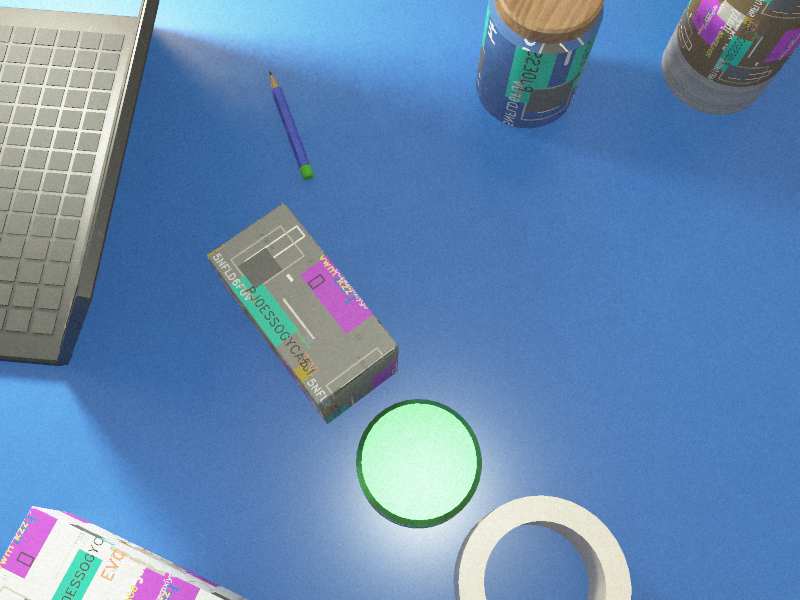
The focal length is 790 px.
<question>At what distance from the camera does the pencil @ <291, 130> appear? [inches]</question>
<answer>25.1</answer>
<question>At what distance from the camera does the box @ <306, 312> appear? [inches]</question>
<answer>20.5</answer>
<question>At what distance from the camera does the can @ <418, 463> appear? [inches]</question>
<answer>20.7</answer>
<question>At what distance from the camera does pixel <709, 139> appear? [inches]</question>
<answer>25.4</answer>
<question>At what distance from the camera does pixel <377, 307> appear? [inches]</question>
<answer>23.5</answer>
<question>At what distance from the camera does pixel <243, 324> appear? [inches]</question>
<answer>23.4</answer>
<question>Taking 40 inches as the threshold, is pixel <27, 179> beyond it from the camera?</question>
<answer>No.</answer>
